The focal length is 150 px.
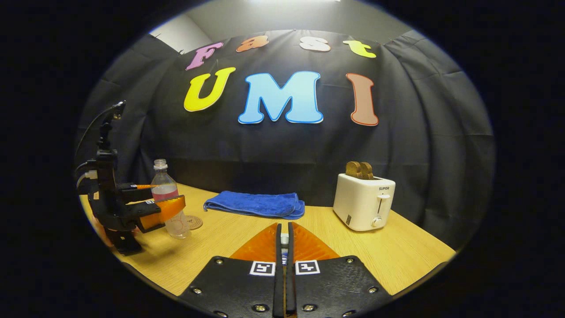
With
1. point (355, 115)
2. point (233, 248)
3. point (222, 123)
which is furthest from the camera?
point (222, 123)

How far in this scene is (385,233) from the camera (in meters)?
0.261

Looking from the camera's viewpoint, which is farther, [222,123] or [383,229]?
[222,123]

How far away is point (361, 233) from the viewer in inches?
11.29

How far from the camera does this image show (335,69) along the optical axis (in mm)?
493

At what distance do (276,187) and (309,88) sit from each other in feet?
1.571

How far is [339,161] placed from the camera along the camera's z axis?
51.0 centimetres

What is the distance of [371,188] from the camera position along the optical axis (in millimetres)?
278

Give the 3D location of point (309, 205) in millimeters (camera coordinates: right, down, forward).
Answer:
(106, 194, 535)

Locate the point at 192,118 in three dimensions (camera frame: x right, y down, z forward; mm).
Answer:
(-449, -246, 557)

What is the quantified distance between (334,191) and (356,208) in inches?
8.50

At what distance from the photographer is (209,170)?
583 mm

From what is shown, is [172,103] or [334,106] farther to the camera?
[172,103]

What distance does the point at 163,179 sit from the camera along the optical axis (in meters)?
0.180

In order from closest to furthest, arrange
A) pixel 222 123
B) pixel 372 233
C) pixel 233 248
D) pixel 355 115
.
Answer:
pixel 233 248 < pixel 372 233 < pixel 355 115 < pixel 222 123

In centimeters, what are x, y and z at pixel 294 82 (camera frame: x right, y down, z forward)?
(4.9, -39.0, 51.1)

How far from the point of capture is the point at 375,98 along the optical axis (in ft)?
1.580

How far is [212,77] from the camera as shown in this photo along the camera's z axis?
55.5 centimetres

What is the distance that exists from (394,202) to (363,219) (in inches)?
13.29

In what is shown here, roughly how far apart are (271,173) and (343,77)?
59.0 centimetres

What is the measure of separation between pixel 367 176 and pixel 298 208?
25.2 centimetres

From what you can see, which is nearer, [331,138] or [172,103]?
[331,138]

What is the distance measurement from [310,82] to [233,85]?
352 millimetres
